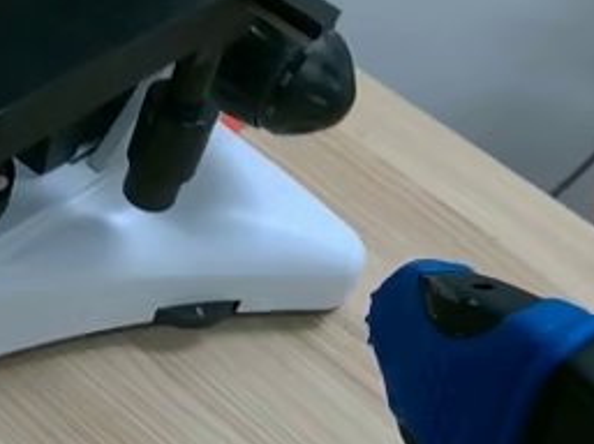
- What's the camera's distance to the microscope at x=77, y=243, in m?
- 0.350 metres.
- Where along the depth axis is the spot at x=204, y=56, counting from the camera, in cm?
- It's roughly 29.0 centimetres from the lens.
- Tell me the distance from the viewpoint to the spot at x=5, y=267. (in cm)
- Around 32.7 centimetres.
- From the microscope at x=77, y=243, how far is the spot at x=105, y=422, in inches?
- About 3.0 inches.
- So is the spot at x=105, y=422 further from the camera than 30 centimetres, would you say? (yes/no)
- yes
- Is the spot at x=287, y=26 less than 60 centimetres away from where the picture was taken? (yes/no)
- yes
